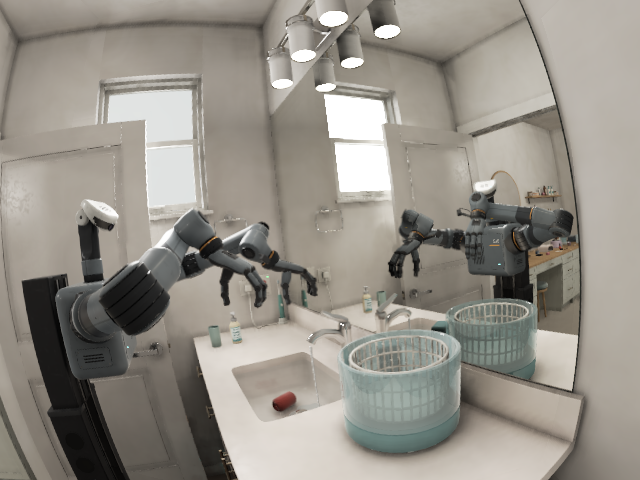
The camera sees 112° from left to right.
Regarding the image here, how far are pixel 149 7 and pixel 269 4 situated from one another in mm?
704

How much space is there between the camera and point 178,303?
155.7cm

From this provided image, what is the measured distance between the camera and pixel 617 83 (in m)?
0.324

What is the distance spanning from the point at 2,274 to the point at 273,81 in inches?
61.50

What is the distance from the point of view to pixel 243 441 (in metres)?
0.649

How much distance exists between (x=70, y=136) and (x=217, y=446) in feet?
6.040

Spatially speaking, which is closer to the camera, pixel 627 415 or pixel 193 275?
pixel 627 415

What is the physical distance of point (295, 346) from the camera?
133.3 cm

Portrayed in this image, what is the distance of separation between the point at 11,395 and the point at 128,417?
689 millimetres

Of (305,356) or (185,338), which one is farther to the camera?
(185,338)

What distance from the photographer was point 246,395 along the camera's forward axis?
3.758 ft

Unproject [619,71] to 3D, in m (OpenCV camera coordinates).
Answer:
(0.475, -0.267, 0.314)

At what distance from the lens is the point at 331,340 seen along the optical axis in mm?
1346

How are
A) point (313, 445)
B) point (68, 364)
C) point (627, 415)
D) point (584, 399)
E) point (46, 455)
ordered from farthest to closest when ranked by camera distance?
1. point (46, 455)
2. point (68, 364)
3. point (313, 445)
4. point (584, 399)
5. point (627, 415)

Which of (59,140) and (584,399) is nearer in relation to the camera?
(584,399)

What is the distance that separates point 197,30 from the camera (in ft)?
5.301

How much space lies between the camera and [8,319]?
102.4cm

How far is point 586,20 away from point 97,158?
176.4 centimetres

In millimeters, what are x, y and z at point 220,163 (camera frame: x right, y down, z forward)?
(-536, -412, 1678)

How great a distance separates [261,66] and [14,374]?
2.205 metres

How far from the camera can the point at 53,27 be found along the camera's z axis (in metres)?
1.160

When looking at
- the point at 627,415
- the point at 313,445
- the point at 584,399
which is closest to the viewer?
the point at 627,415

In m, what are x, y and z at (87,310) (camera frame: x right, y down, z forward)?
(-0.415, 0.126, 0.473)
